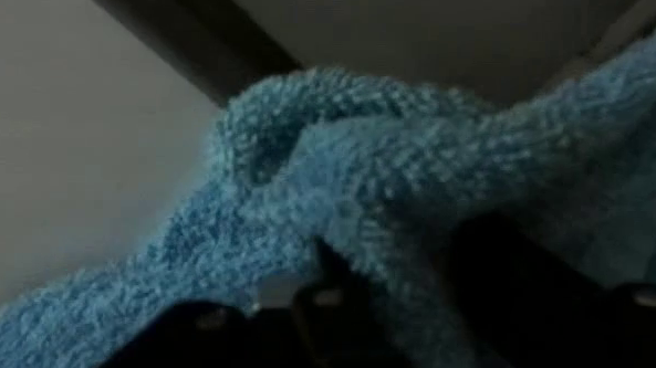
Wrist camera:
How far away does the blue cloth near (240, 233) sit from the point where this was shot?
0.159 m.
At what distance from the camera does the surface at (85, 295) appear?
0.180 m.
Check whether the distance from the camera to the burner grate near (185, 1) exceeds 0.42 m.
No.
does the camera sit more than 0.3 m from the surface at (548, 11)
No.
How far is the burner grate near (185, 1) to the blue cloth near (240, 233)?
0.053 m.
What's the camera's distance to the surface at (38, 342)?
0.181 m.
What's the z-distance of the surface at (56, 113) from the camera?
0.185 m.
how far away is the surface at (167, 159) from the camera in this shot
0.195 m.
